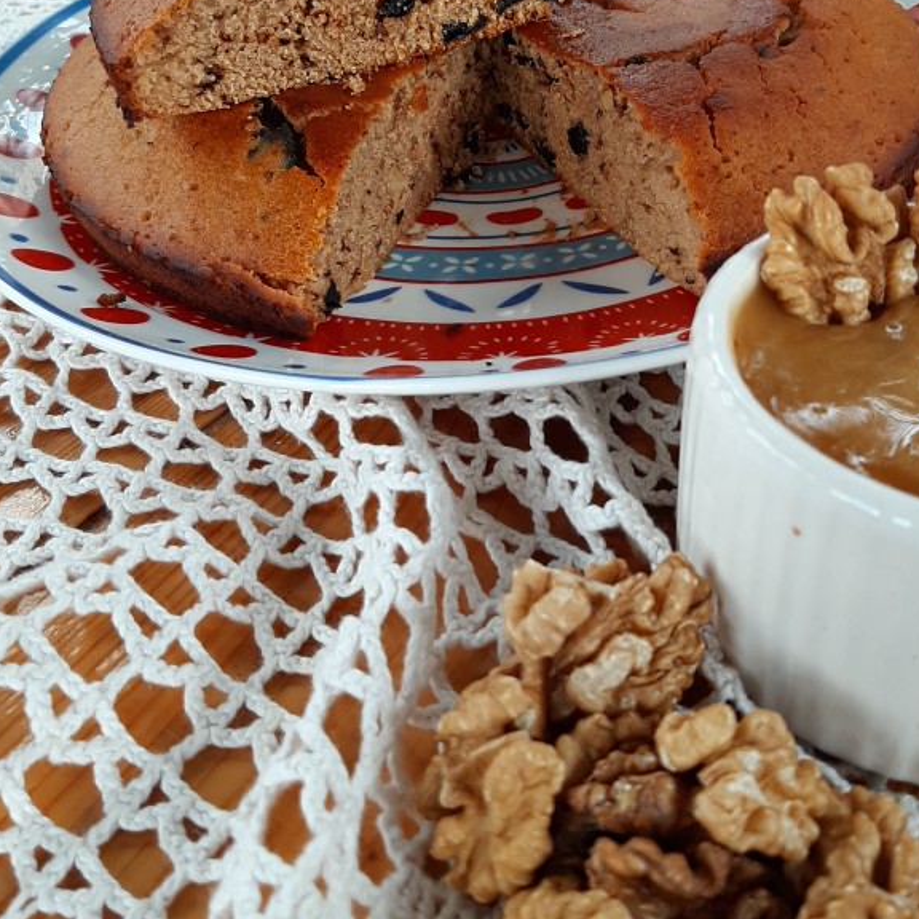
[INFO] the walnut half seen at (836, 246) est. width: 2.7 cm.
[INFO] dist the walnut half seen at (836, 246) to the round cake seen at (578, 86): 15.3 cm.
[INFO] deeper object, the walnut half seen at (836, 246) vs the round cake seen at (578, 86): The round cake.
